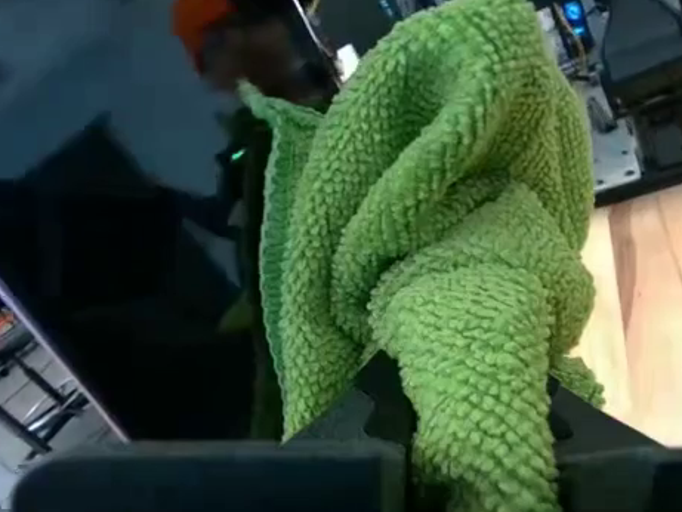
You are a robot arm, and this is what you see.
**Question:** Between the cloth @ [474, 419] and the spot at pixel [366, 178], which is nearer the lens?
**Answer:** The cloth @ [474, 419]

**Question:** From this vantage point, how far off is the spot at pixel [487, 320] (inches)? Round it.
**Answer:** 3 in

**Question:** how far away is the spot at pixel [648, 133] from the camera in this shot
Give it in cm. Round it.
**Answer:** 46 cm

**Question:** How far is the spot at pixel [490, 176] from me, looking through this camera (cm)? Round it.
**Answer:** 10 cm

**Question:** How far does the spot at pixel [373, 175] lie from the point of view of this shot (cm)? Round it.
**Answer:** 10 cm

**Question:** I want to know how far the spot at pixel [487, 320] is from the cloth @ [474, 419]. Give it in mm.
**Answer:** 18 mm

